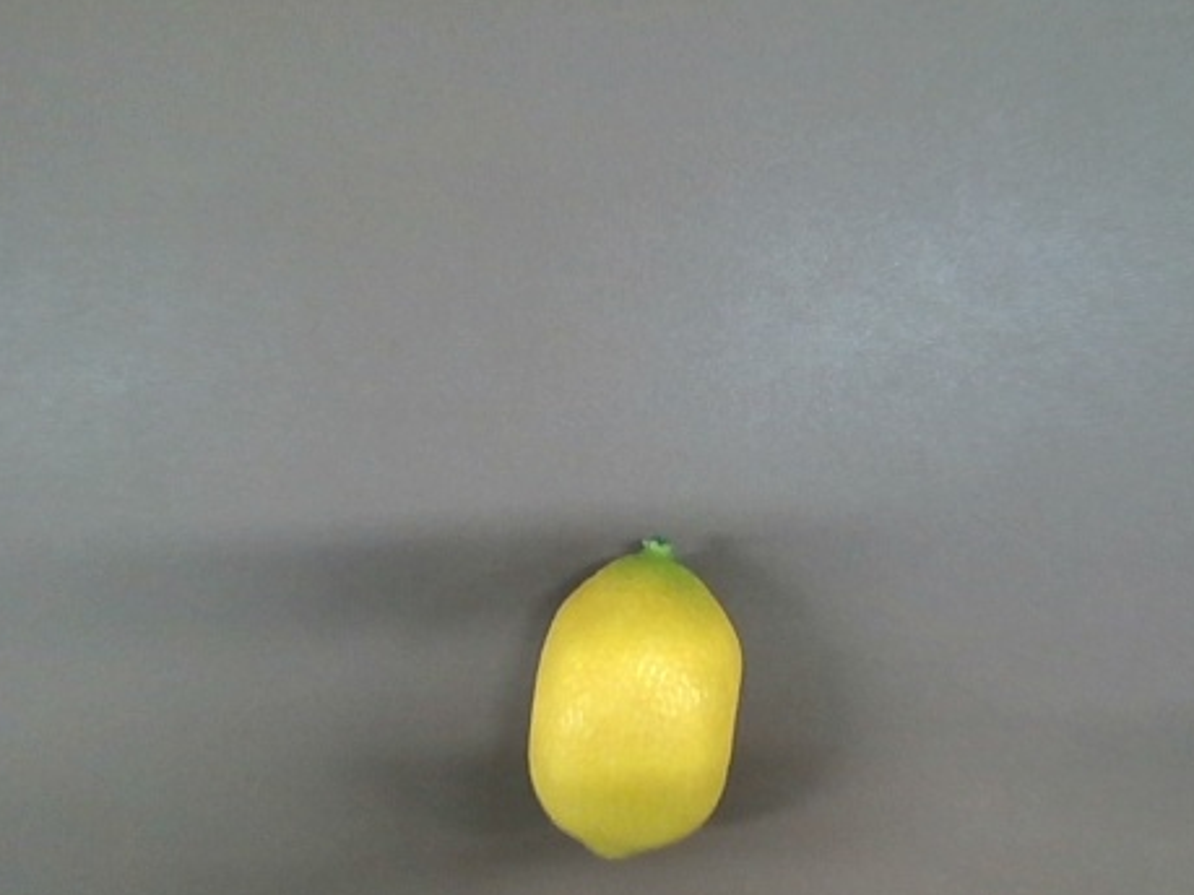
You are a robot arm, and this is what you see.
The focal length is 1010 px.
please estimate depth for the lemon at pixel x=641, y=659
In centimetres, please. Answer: 26.7 cm
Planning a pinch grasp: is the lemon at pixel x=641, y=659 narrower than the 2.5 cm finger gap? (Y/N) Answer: N
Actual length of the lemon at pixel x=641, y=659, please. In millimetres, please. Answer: 93 mm
